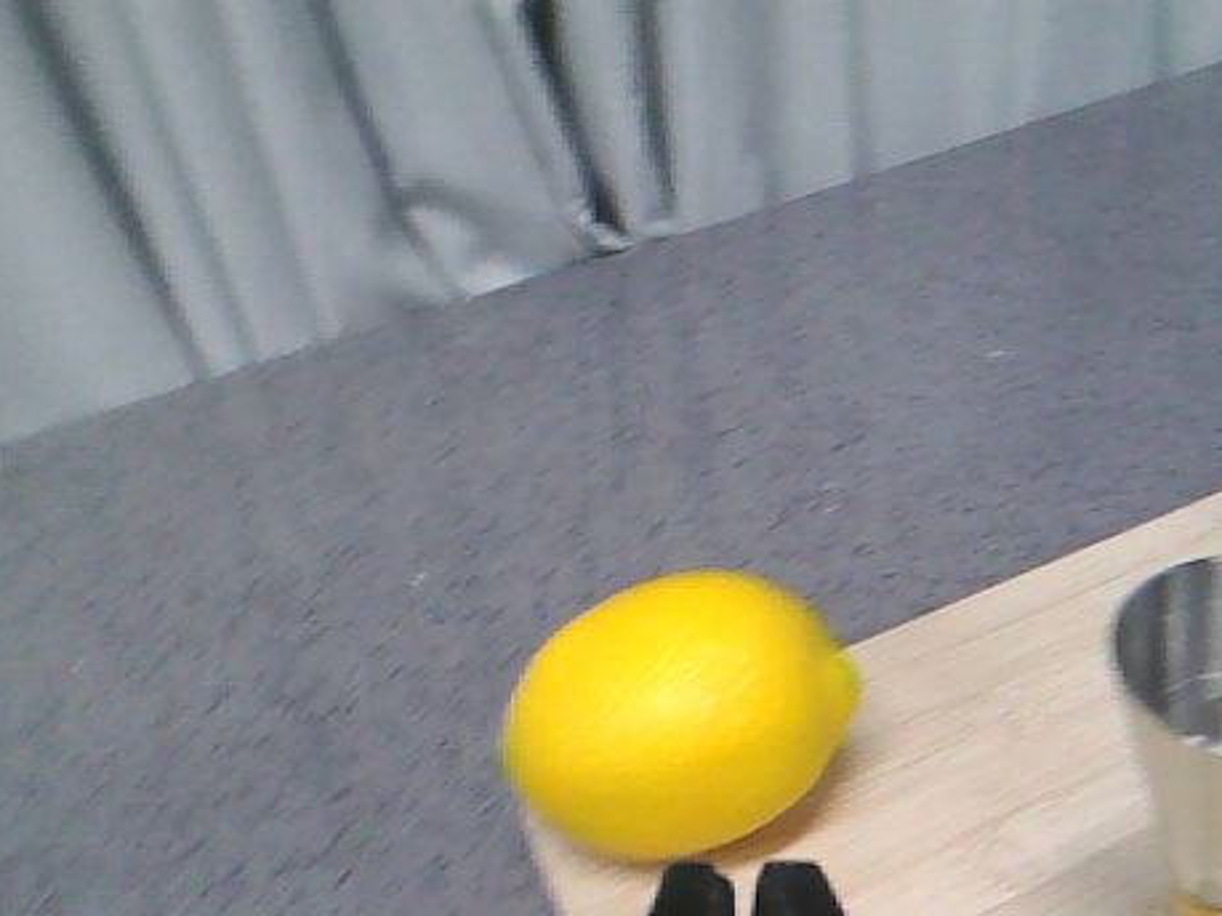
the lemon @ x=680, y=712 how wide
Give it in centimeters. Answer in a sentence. The breadth of the lemon @ x=680, y=712 is about 8.2 centimetres.
